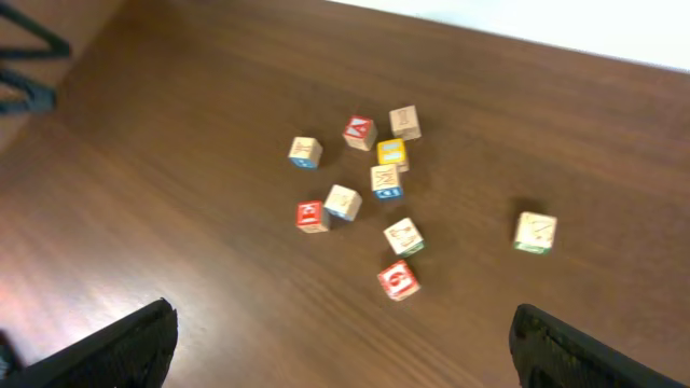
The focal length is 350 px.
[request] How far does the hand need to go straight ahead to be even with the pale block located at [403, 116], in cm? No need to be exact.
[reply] 35
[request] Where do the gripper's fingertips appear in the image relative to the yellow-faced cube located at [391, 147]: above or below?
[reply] below
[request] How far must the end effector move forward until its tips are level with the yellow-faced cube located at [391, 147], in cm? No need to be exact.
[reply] 33
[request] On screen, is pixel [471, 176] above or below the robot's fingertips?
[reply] above
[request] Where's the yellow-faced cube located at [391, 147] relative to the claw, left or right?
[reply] right
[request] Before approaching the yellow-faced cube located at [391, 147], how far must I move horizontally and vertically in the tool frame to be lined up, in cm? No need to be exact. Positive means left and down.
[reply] -6, 5
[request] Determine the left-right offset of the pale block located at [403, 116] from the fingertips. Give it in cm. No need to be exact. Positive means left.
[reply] -7
